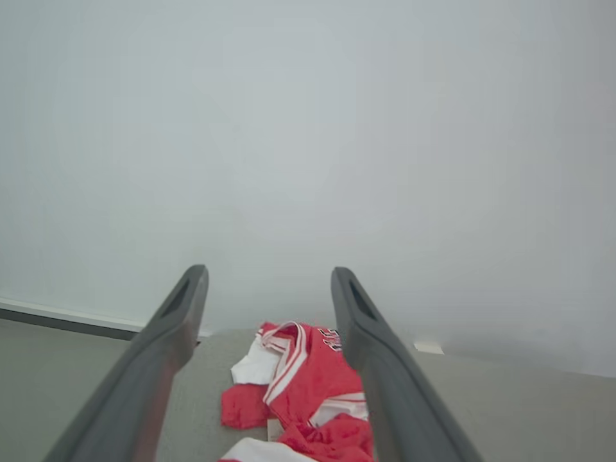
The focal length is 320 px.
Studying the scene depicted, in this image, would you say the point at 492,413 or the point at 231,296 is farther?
the point at 231,296

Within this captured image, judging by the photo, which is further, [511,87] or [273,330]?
[511,87]

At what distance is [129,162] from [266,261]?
13.35 inches

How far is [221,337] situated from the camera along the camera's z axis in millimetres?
470

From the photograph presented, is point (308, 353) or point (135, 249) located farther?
point (135, 249)

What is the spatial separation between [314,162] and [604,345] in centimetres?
94.7

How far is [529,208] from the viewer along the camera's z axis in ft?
2.175

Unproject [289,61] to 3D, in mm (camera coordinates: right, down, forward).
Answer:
(-32, -267, 515)

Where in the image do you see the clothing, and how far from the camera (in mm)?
(305, 391), 321 mm

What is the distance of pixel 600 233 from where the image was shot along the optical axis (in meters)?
0.700

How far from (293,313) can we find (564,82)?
67.2 cm

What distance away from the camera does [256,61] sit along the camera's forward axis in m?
0.509

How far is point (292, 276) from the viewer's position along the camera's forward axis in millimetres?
719

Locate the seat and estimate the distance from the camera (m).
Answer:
[505, 410], 0.471 m

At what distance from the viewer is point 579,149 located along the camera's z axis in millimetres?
610

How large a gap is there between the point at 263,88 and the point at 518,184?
1.649 ft

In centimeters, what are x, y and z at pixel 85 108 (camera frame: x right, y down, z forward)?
(-38.7, -21.6, 51.6)

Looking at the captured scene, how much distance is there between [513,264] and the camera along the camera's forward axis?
727 millimetres

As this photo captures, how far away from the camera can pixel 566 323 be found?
0.829 metres
